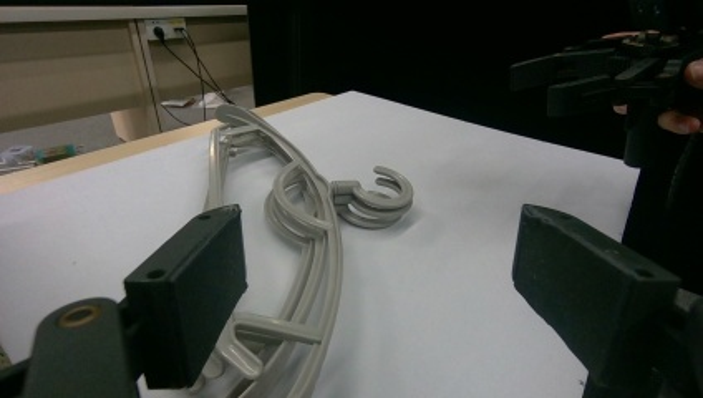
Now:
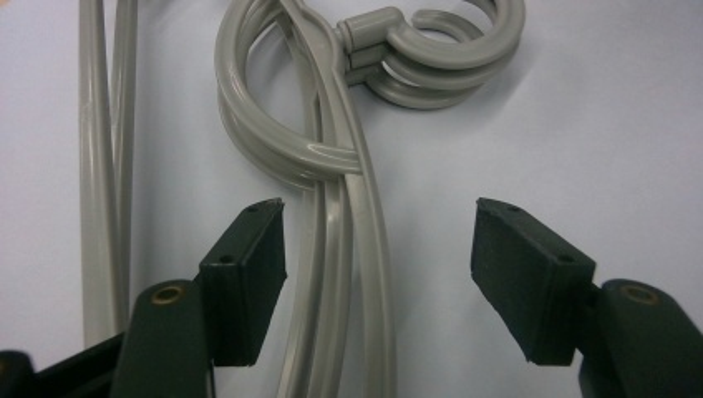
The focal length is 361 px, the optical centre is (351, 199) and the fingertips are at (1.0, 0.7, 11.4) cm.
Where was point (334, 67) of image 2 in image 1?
[328, 195]
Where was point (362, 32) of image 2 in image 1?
[342, 187]
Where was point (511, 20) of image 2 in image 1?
[409, 195]
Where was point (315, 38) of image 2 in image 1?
[320, 185]
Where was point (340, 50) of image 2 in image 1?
[331, 191]
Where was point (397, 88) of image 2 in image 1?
[355, 217]
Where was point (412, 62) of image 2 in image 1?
[362, 203]
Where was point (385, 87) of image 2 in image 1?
[349, 216]
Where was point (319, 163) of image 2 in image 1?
[315, 224]
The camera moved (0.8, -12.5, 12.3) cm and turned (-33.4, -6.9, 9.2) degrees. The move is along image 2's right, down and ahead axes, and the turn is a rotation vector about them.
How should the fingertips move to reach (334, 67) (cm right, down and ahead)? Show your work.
Match in image 1: (328, 195)
Lens distortion: small
With the camera's turn undone = (328, 195) rotated by (33.4, 6.9, -9.2) degrees = (352, -43)
Parallax in y = -43 - 67 = -110 px
Pixels from centre = -43 - 199 = -242 px
Depth = (focal length * move down - pixels from centre * move ahead) / parallax = (361 * (-12.5) - (-242) * 12.3) / (-110) = (-4512.5 - (-2976.6)) / (-110) = -1535.9 / (-110) = 14.0 cm
Right of the camera = (x - centre x) * depth / focal length = (334 - 351) * 14.0 / 361 = -0.7 cm
Down from the camera = (y - centre y) * depth / focal length = (67 - 199) * 14.0 / 361 = -5.1 cm
Offset = (right, down, depth) - fingertips = (-0.7, -5.1, 14.0) - (1.0, 0.7, 11.4) = (-1.7, -5.8, 2.6) cm
Between the fingers? no
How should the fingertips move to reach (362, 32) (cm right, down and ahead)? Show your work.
Match in image 1: (342, 187)
Lens distortion: small
With the camera's turn undone = (342, 187) rotated by (33.4, 6.9, -9.2) degrees = (367, -58)
Parallax in y = -58 - 32 = -90 px
Pixels from centre = -58 - 199 = -257 px
Depth = (focal length * move down - pixels from centre * move ahead) / parallax = (361 * (-12.5) - (-257) * 12.3) / (-90) = (-4512.5 - (-3161.1)) / (-90) = -1351.4 / (-90) = 15.0 cm
Right of the camera = (x - centre x) * depth / focal length = (362 - 351) * 15.0 / 361 = 0.5 cm
Down from the camera = (y - centre y) * depth / focal length = (32 - 199) * 15.0 / 361 = -6.9 cm
Offset = (right, down, depth) - fingertips = (0.5, -6.9, 15.0) - (1.0, 0.7, 11.4) = (-0.5, -7.6, 3.6) cm
Between the fingers? no
